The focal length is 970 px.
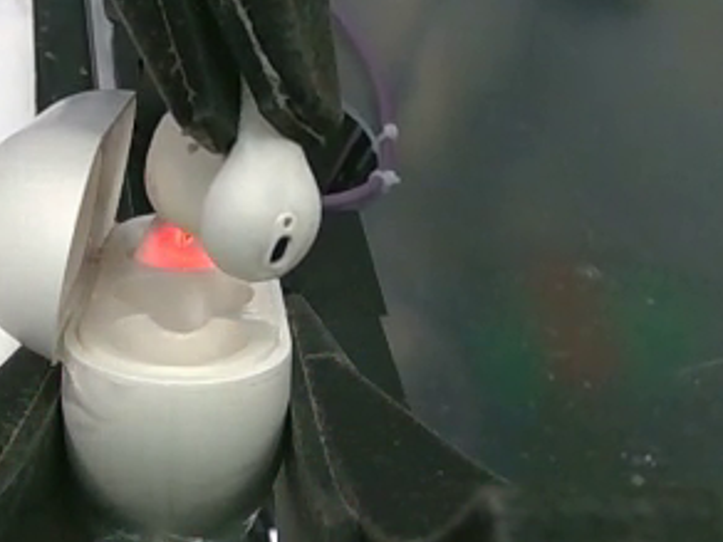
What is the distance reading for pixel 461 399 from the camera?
17.69 inches

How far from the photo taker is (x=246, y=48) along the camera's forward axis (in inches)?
3.31

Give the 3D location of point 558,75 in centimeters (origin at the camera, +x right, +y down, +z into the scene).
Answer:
(12.4, -12.6, 63.4)

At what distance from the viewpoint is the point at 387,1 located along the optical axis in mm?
634

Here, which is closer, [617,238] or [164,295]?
[164,295]

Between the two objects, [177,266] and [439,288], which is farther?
[439,288]

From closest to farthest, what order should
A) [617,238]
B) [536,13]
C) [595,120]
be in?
[617,238], [595,120], [536,13]

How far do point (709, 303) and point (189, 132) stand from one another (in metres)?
0.488

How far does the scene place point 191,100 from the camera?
0.087 metres

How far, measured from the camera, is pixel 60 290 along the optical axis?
0.090 metres

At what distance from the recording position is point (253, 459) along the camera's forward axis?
99mm

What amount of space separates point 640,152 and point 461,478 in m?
0.550

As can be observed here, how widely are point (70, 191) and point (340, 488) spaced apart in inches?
1.50

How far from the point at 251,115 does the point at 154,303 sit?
2.4 cm

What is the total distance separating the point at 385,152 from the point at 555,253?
0.343 ft

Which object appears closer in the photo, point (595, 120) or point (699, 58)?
point (595, 120)

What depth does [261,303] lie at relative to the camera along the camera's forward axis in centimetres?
10.9

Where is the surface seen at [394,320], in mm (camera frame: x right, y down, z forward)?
(15, 23, 468)

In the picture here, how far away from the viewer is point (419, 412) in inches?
17.28

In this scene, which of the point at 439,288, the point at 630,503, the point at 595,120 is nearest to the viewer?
the point at 630,503

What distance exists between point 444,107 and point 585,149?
0.087m

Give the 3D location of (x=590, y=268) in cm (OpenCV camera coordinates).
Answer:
(11.8, -0.2, 52.8)

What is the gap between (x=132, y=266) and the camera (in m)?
0.109
